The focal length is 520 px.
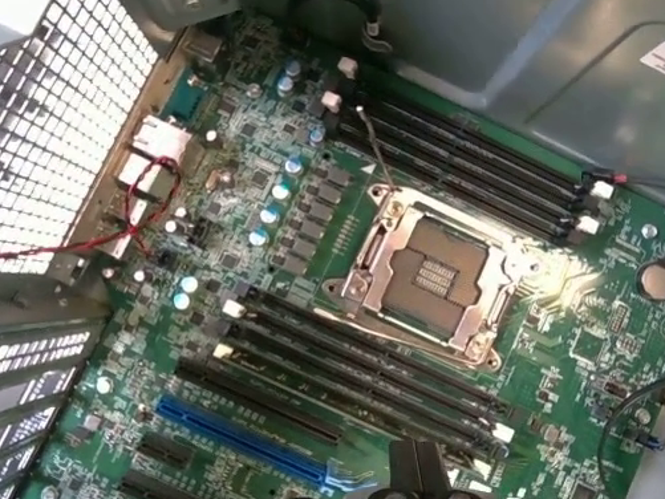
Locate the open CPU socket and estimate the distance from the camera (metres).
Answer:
(429,278), 0.273 metres

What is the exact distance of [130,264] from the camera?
27.5 cm

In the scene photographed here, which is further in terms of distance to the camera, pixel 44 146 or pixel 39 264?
pixel 39 264

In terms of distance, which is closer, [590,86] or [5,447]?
[590,86]

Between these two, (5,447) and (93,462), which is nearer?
(5,447)

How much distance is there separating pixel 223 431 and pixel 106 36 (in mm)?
182

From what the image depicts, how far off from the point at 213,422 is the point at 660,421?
24.3cm

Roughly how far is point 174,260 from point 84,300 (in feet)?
0.15

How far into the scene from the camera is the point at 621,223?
27.8 cm

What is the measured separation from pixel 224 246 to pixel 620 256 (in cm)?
21.4

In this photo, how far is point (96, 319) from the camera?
26.1 centimetres

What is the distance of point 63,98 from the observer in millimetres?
194

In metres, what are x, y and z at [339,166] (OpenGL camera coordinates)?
(0.004, 0.044, -0.279)

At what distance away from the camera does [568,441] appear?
0.876ft

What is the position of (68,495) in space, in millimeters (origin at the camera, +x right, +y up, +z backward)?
(-131, -123, -266)

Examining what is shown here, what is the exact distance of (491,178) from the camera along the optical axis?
278 millimetres

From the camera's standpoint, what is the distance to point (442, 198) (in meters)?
0.28

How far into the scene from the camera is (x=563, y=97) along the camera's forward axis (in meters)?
0.23
